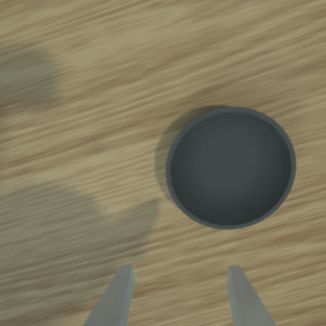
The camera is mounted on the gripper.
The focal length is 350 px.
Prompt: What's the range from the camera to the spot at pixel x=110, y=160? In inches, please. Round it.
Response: 10 in

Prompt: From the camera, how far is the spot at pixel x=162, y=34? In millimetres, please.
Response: 216 mm

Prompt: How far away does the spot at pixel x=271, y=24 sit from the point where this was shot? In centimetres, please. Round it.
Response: 21 cm

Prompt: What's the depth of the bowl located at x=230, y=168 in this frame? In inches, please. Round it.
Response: 9 in

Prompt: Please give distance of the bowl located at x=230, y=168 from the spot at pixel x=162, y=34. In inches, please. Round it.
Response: 4 in

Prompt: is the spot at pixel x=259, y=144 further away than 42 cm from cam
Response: No

